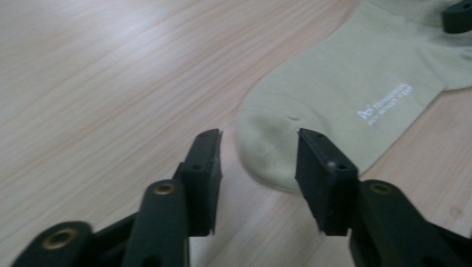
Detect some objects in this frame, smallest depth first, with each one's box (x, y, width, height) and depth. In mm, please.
black plastic part: [357, 180, 108, 87]; 65 mm
black plastic part: [12, 221, 80, 46]; 66 mm
black plastic part: [121, 180, 68, 87]; 66 mm
black plastic part: [173, 129, 49, 108]; 90 mm
black plastic part: [295, 129, 63, 107]; 91 mm
light green sock: [236, 0, 236, 191]; 159 mm

